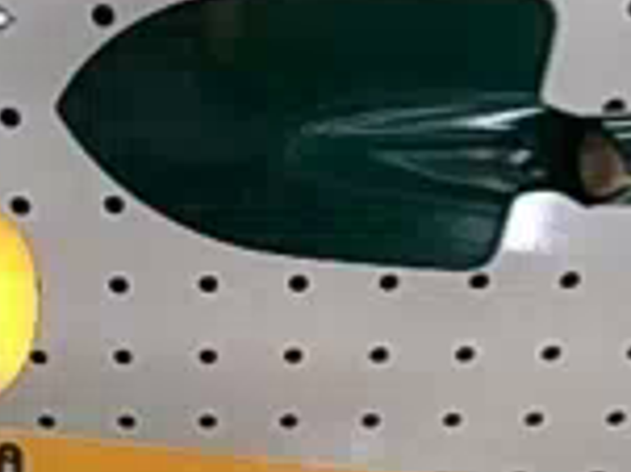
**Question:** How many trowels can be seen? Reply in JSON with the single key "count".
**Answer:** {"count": 1}

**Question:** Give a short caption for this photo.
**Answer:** Dark green trowel on a pegboard

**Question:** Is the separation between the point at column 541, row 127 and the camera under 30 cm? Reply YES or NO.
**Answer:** YES.

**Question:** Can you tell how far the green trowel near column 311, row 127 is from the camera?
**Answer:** 18.3 cm.

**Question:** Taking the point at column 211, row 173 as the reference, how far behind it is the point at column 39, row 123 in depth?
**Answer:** 6.8 cm.

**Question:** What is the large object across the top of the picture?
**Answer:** A garden trowel

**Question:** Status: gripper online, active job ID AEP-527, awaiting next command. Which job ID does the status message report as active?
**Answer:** AEP-527

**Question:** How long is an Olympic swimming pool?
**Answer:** An Olympic swimming pool is 50 metres long.

